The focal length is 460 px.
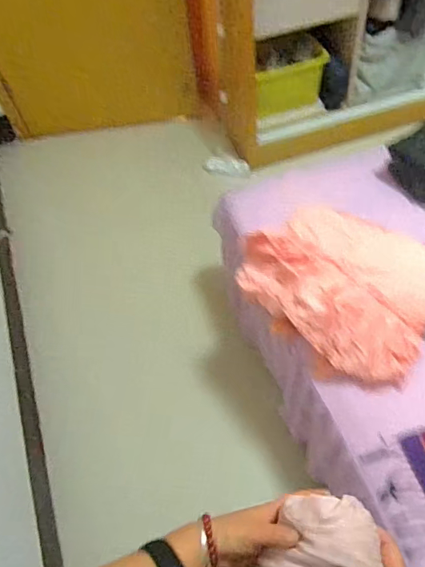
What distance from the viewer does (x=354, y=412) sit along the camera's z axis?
37.04 inches

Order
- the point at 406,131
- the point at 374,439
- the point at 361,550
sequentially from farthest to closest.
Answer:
the point at 406,131
the point at 374,439
the point at 361,550

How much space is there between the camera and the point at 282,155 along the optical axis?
2.519m

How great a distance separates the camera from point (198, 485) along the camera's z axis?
1.946m

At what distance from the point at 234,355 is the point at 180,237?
3.523 feet

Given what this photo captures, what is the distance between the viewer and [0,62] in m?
2.535

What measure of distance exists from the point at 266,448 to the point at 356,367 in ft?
3.351

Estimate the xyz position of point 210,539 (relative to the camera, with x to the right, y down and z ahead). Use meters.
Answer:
(-0.002, 0.264, 0.443)

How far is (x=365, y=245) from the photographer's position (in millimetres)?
1037

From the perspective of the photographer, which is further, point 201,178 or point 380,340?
point 201,178

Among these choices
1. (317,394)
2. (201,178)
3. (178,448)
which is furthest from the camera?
(201,178)

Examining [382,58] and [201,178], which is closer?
[382,58]

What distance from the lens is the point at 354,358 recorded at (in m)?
0.943

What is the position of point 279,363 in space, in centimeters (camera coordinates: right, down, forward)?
(19.5, 23.3, 128.1)

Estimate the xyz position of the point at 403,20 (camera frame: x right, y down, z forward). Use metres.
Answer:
(0.869, -1.146, 2.220)

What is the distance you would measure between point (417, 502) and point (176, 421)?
1.483 metres

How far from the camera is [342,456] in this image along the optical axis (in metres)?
0.942

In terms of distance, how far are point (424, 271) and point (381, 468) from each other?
0.427 metres

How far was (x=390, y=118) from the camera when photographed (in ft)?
8.298

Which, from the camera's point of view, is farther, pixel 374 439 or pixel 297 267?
pixel 297 267

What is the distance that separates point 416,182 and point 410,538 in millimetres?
987

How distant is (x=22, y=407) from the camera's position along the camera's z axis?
152.3 cm

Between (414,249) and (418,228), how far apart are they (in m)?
0.460
